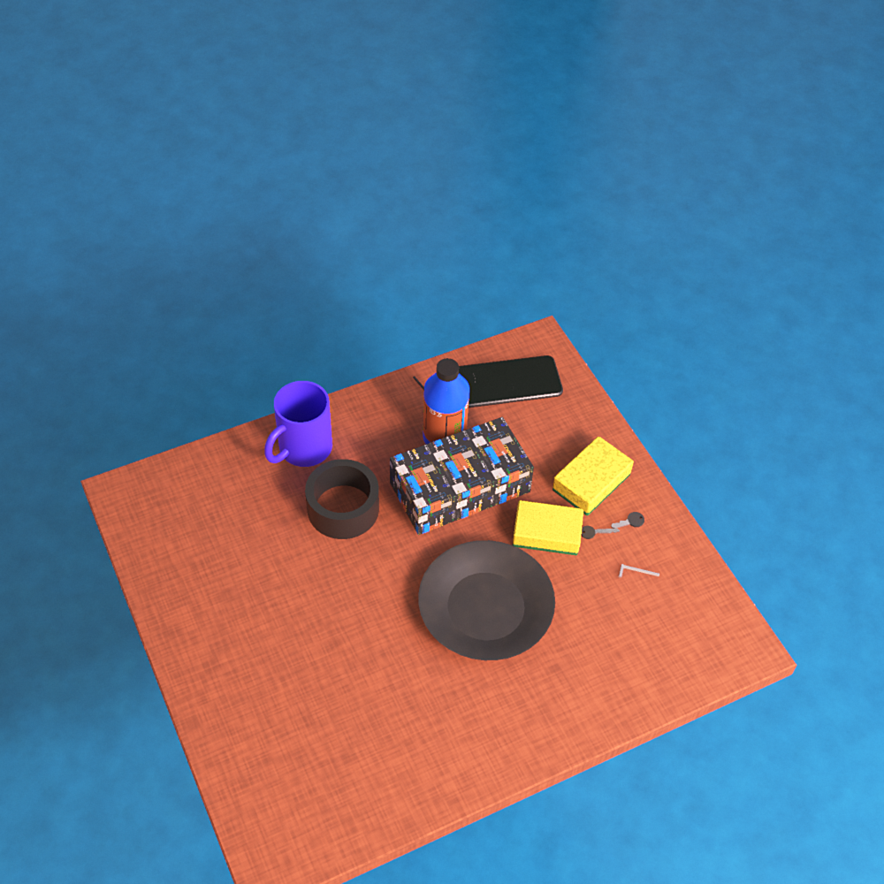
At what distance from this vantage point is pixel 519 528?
172.0 cm

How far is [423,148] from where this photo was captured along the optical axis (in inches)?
129.83

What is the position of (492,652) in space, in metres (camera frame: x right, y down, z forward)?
(0.064, 0.264, 1.626)

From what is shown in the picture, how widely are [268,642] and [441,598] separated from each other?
22.8 centimetres

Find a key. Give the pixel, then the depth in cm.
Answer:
(592, 531), 175.2 cm

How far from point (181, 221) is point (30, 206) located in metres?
0.37

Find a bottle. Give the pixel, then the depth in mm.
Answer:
(445,402), 1738 mm

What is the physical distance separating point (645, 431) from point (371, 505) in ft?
3.92

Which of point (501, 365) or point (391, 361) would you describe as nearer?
point (501, 365)

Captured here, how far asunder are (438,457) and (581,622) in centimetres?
29.0

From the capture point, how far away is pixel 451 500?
1.71 m

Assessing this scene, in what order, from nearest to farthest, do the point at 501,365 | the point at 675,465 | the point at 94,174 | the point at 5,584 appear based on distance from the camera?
the point at 501,365 < the point at 5,584 < the point at 675,465 < the point at 94,174

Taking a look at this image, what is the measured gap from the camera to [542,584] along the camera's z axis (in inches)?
66.29

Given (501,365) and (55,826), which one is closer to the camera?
(501,365)

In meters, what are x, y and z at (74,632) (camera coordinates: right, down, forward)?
(-0.697, 0.362, 2.464)

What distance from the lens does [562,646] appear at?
1.65 meters

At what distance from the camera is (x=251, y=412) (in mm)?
2785

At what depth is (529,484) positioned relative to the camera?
1.77 metres

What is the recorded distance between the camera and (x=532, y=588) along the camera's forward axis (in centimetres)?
168.8
